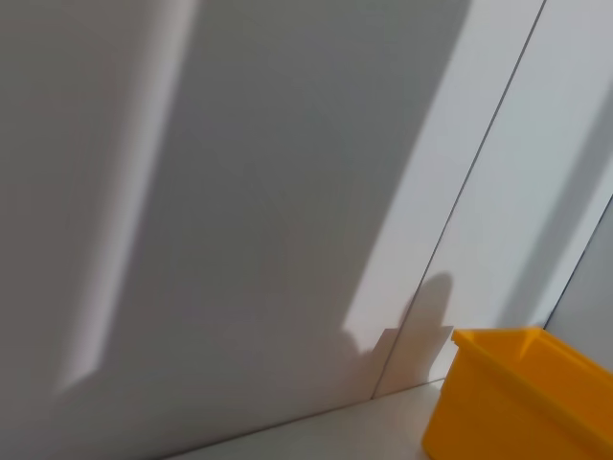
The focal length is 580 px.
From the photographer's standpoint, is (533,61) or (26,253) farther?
(533,61)

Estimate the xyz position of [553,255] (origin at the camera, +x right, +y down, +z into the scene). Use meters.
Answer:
(0.329, 0.030, 0.766)

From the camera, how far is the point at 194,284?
36.2 cm

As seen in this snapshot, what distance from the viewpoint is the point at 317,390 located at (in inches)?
20.36

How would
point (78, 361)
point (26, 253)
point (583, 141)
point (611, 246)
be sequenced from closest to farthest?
1. point (26, 253)
2. point (78, 361)
3. point (583, 141)
4. point (611, 246)

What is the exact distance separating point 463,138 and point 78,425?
36.2cm

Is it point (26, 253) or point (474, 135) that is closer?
point (26, 253)

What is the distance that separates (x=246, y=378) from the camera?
44.0cm

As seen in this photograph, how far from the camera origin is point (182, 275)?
35.3 cm

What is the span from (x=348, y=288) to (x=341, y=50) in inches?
7.87

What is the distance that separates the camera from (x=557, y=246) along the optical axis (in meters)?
0.761

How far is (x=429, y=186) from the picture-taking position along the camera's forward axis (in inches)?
19.52

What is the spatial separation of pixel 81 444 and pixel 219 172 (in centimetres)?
18.5

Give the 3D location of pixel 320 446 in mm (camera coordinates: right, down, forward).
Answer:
(17, 178, 490)

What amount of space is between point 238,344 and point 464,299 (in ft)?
1.046

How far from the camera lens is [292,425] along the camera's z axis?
504 mm

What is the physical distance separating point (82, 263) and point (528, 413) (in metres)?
0.345

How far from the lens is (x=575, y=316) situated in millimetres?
846

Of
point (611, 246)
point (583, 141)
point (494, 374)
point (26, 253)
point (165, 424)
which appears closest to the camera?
point (26, 253)

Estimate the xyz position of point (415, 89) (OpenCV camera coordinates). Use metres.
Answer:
(0.083, -0.104, 0.424)

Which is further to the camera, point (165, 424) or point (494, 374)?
point (494, 374)

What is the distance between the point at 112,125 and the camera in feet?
0.926

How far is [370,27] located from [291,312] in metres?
0.210
